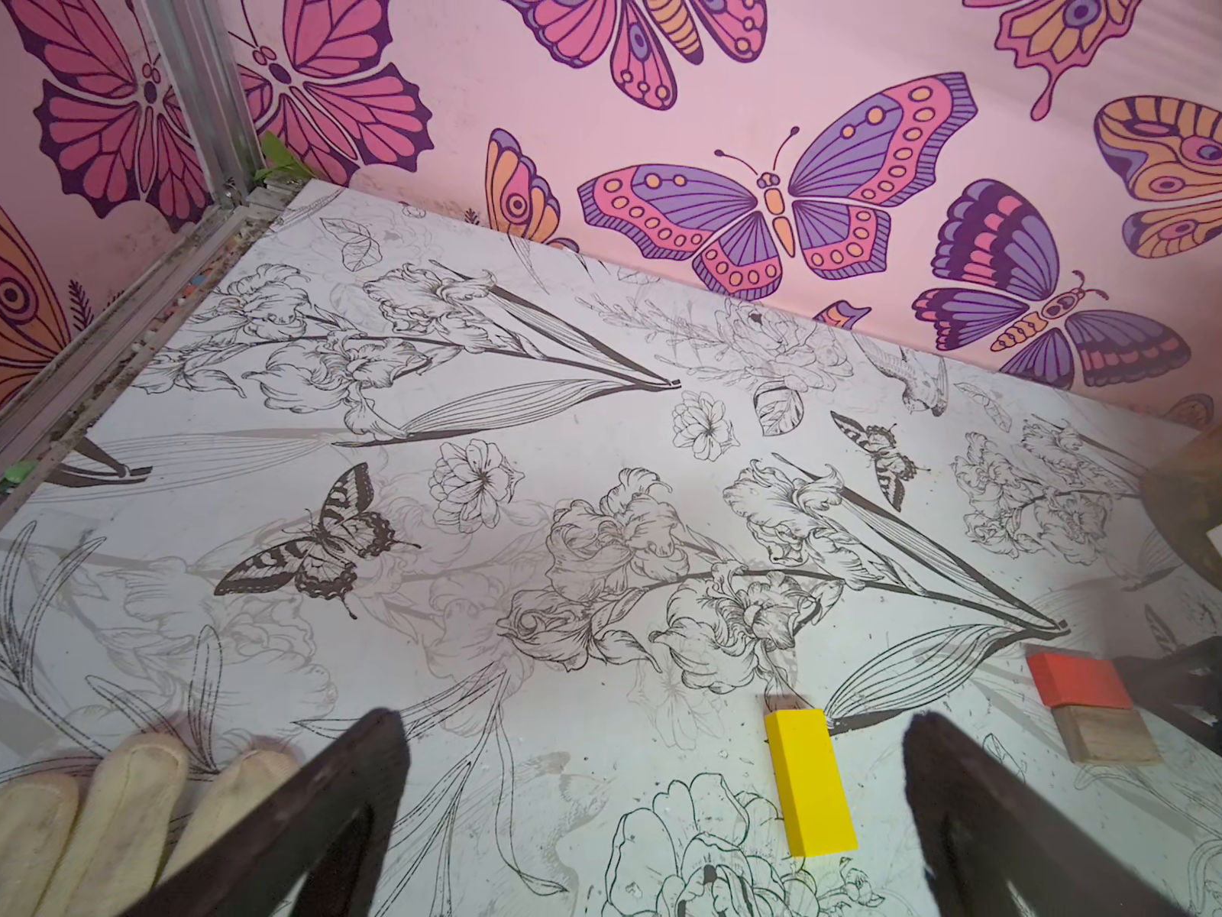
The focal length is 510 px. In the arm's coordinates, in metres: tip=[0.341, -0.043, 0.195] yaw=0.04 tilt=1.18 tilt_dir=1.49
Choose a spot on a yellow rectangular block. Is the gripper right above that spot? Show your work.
Yellow rectangular block: at (811, 788)
Spot straight below the gripper: (545, 841)
Error right in the picture ~ 0.131 m
Error up in the picture ~ 0.022 m
Picture right, in the arm's axes = (cos(yaw), sin(yaw)) = (cos(0.04), sin(0.04)) = (0.999, 0.040)
Picture up, in the arm's axes = (-sin(yaw), cos(yaw)) = (-0.040, 0.999)
Move = error right * picture right + error up * picture up = 0.131 * (0.999, 0.040) + 0.022 * (-0.040, 0.999) = (0.130, 0.027) m
New position = tip + move = (0.341, -0.043) + (0.130, 0.027) = (0.471, -0.016) m
Length of the move = sqrt(0.130**2 + 0.027**2) = 0.133 m
Lined up (within 0.02 m)? 0.133 >= 0.02, so no
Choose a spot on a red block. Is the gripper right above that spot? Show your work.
Red block: at (1075, 682)
Spot straight below the gripper: (545, 841)
Error right in the picture ~ 0.341 m
Error up in the picture ~ 0.085 m
Picture right, in the arm's axes = (cos(yaw), sin(yaw)) = (cos(0.04), sin(0.04)) = (0.999, 0.040)
Picture up, in the arm's axes = (-sin(yaw), cos(yaw)) = (-0.040, 0.999)
Move = error right * picture right + error up * picture up = 0.341 * (0.999, 0.040) + 0.085 * (-0.040, 0.999) = (0.337, 0.099) m
New position = tip + move = (0.341, -0.043) + (0.337, 0.099) = (0.678, 0.056) m
Length of the move = sqrt(0.337**2 + 0.099**2) = 0.351 m
Lined up (within 0.02 m)? 0.351 >= 0.02, so no
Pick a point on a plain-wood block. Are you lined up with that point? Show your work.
Plain-wood block: at (1106, 737)
Spot straight below the gripper: (545, 841)
Error right in the picture ~ 0.346 m
Error up in the picture ~ 0.055 m
Picture right, in the arm's axes = (cos(yaw), sin(yaw)) = (cos(0.04), sin(0.04)) = (0.999, 0.040)
Picture up, in the arm's axes = (-sin(yaw), cos(yaw)) = (-0.040, 0.999)
Move = error right * picture right + error up * picture up = 0.346 * (0.999, 0.040) + 0.055 * (-0.040, 0.999) = (0.343, 0.069) m
New position = tip + move = (0.341, -0.043) + (0.343, 0.069) = (0.684, 0.026) m
Length of the move = sqrt(0.343**2 + 0.069**2) = 0.350 m
Lined up (within 0.02 m)? 0.350 >= 0.02, so no
